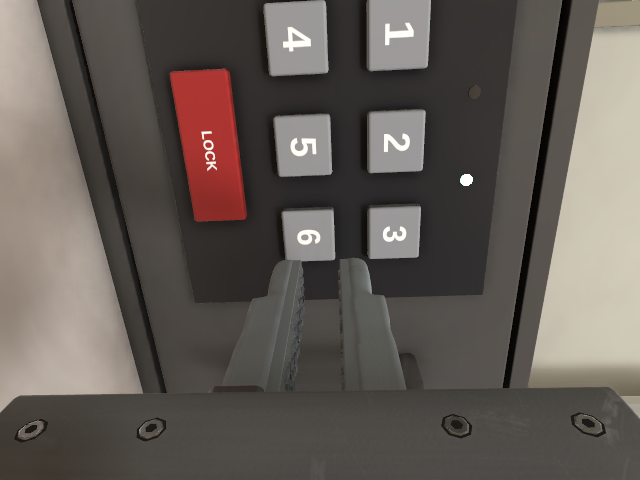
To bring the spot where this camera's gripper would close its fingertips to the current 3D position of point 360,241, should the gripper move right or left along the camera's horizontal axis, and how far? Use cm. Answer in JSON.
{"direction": "right", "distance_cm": 2.0}

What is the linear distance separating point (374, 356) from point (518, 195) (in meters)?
0.14

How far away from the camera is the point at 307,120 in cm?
18.4

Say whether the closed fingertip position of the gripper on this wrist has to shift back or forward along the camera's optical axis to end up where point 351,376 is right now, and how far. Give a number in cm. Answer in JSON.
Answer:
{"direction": "back", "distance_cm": 6.6}

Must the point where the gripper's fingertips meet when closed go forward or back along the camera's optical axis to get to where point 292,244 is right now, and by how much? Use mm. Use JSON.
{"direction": "forward", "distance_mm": 44}

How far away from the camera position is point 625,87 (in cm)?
48.7

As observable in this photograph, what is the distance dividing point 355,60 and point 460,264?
11.5 centimetres

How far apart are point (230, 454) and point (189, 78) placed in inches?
6.36

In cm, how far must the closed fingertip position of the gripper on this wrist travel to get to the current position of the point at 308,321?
7.7

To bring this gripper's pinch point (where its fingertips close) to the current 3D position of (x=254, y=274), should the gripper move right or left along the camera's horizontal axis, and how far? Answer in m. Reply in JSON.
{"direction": "left", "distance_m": 0.036}

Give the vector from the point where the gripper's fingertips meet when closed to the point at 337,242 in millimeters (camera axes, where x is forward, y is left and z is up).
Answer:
(48, -8, 15)

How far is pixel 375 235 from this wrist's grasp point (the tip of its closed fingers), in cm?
5.3

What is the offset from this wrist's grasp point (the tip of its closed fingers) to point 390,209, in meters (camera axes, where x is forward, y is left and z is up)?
(0.036, -0.034, 0.031)

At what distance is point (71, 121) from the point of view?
0.637 feet

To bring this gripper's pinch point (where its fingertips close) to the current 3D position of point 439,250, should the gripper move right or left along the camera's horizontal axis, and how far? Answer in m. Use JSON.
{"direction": "right", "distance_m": 0.062}

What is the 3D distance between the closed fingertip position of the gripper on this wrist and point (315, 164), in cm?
5.9

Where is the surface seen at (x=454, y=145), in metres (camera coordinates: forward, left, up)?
(0.191, -0.063, 0.045)

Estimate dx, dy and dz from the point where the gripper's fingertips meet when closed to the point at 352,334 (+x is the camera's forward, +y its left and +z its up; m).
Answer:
(-0.051, -0.008, -0.010)

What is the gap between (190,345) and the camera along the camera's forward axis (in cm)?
24.2

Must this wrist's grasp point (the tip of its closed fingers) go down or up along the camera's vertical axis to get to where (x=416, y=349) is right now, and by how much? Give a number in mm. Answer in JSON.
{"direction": "down", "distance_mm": 48}
